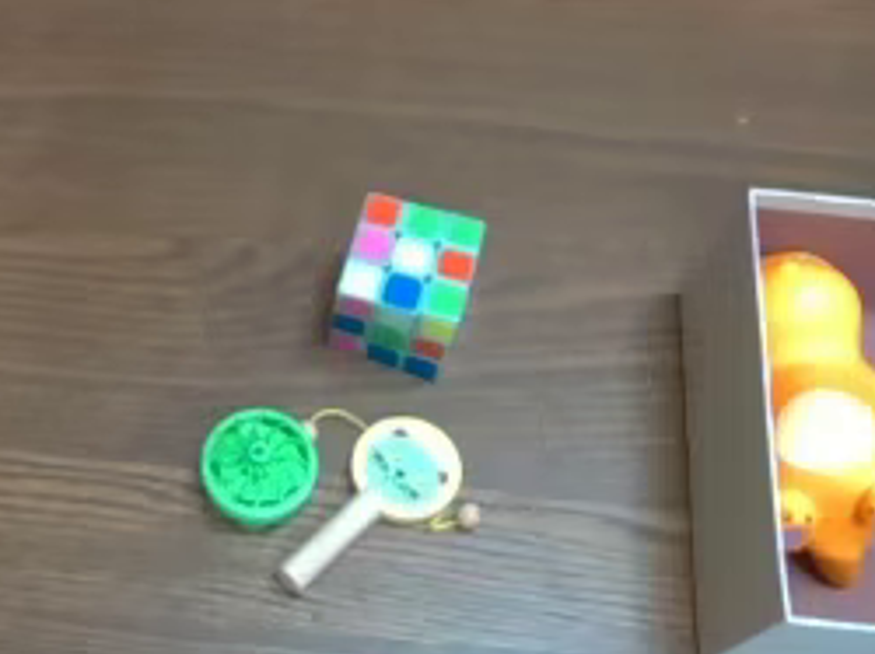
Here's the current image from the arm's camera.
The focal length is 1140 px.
The colourful puzzle cube seen at (418, 246) is the target; the vertical direction the green round toy seen at (260, 452) needs to travel in the image is up.
compared to the colourful puzzle cube seen at (418, 246), the green round toy seen at (260, 452) is more to the left in this shot.
The side of the image the orange plush animal seen at (852, 431) must move toward to reach the colourful puzzle cube seen at (418, 246) is the left.
The answer for where the colourful puzzle cube seen at (418, 246) is vertically in the image relative to the orange plush animal seen at (852, 431) is up.
